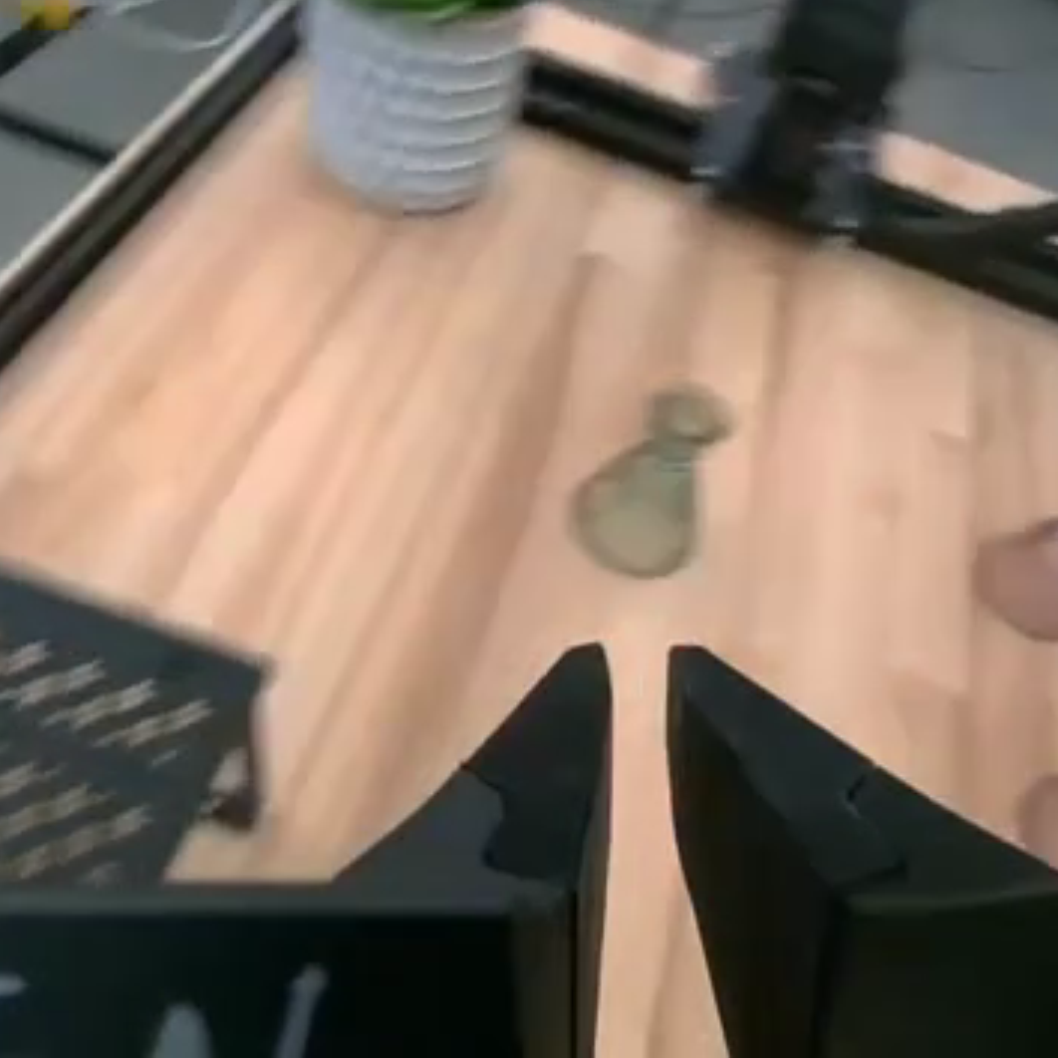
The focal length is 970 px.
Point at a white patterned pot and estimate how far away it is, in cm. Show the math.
Pixel: (416, 82)
Opposite edges: (314, 88), (515, 118)
Span in pixels = √((515 − 314)² + (118 − 88)²) = 203 px
True span ≈ 12.3 cm
Distance = focal length × true span / span in pixels = 970 × 12.3 / 203 = 58.8 cm
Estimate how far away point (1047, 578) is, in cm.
53.2
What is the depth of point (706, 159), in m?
0.71
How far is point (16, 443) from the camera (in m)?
0.46
